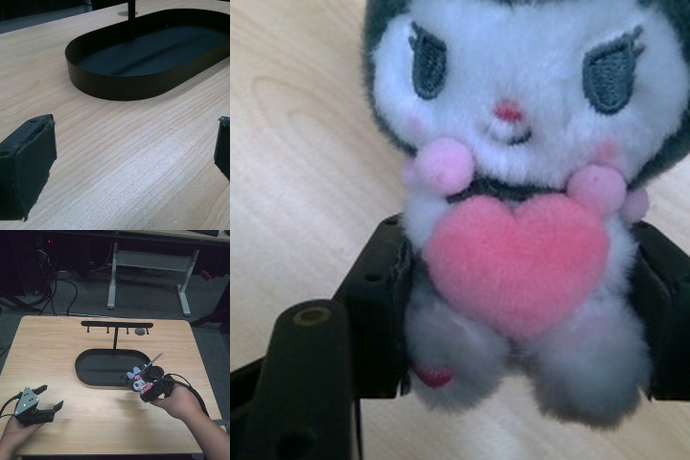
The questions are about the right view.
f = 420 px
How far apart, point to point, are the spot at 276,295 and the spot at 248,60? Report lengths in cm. It's about 10.6 cm.
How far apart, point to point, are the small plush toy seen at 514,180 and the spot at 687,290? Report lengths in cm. It's about 3.5 cm.
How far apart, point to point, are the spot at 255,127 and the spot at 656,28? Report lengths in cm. It's about 18.0 cm.
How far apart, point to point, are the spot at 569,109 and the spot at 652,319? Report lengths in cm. It's about 4.1 cm.
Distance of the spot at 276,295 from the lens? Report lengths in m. About 0.193 m.
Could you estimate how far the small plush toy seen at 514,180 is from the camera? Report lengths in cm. About 6.7 cm from the camera.
